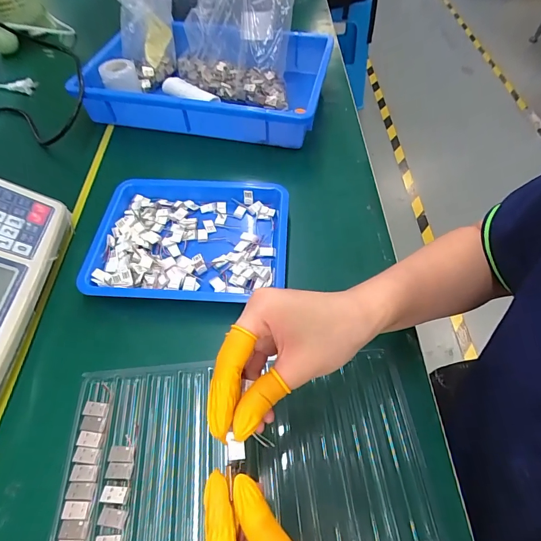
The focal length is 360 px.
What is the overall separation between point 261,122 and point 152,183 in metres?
0.169

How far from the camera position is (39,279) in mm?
380

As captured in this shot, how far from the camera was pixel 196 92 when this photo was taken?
0.585m

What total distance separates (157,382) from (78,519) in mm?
112

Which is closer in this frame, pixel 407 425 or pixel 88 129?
pixel 407 425

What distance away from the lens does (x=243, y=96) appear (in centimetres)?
57.2

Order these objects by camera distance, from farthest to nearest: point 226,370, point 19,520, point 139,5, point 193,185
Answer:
point 139,5 → point 193,185 → point 19,520 → point 226,370

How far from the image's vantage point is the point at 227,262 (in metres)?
0.410

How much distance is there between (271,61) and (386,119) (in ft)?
4.983

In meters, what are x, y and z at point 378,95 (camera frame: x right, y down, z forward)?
(0.604, -0.976, 2.027)

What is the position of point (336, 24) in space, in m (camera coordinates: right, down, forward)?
(0.296, -1.097, 1.623)

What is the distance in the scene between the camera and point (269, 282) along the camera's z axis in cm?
39.4

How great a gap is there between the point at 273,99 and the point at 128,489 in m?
0.538

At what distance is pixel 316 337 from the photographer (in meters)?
0.225

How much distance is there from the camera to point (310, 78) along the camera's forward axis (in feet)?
2.094

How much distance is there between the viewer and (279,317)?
222 millimetres

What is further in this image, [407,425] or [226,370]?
[407,425]

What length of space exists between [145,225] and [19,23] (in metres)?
0.598

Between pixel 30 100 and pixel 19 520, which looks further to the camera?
pixel 30 100

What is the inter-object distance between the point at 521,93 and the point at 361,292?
2.334 metres

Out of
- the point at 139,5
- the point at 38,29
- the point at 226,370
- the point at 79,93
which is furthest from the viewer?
the point at 38,29

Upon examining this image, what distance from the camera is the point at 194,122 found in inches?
20.72

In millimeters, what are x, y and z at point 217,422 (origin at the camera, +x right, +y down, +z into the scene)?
(-30, 88, 210)
